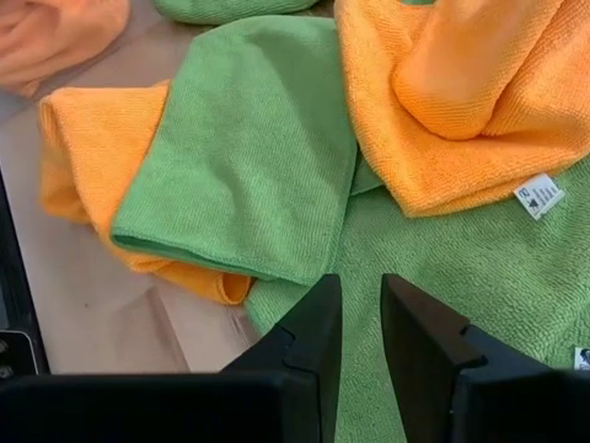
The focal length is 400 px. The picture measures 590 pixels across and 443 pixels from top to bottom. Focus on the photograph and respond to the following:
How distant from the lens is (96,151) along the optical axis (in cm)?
28.3

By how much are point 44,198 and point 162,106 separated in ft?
0.360

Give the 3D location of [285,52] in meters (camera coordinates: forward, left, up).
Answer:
(0.294, 0.006, 0.124)

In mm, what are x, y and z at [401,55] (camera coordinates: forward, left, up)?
(270, -74, 114)

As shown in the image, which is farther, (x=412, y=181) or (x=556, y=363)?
(x=412, y=181)

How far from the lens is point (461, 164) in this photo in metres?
0.230

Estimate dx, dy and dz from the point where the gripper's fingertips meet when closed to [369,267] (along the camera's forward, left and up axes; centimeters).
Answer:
(13.7, -2.7, -1.0)

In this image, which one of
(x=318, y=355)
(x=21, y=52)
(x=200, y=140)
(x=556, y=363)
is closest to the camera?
(x=318, y=355)

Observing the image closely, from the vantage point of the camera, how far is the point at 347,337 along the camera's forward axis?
0.766 ft

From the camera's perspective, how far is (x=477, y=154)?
8.95 inches

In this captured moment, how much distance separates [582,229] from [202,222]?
0.220 metres

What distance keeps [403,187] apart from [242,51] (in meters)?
0.174

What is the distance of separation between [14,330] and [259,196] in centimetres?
20.7

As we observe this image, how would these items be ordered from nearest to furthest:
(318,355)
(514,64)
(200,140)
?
(318,355) → (514,64) → (200,140)

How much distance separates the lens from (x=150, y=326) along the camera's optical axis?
0.948 feet

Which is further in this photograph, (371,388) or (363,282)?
(363,282)

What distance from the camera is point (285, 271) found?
0.246m

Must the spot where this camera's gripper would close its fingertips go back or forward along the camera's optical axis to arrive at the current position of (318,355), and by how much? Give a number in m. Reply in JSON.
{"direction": "back", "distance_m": 0.046}

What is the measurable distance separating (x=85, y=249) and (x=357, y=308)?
225 mm

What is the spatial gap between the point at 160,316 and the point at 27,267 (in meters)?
0.135

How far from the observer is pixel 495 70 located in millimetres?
211

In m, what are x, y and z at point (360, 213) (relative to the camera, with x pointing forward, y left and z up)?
(0.256, -0.043, 0.005)

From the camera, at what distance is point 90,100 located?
28.6 cm

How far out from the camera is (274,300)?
0.826ft

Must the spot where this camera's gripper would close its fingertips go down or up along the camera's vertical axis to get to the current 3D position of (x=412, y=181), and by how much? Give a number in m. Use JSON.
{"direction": "up", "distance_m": 0.043}

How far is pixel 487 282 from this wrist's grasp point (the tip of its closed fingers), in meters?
0.120

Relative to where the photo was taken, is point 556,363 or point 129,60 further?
point 129,60
